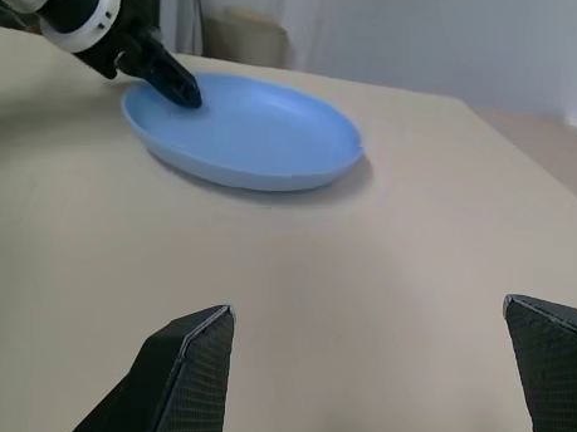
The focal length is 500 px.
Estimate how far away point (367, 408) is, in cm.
20.9
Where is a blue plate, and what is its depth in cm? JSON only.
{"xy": [297, 129], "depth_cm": 42.4}
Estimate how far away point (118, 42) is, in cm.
36.8
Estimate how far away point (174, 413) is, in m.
0.07
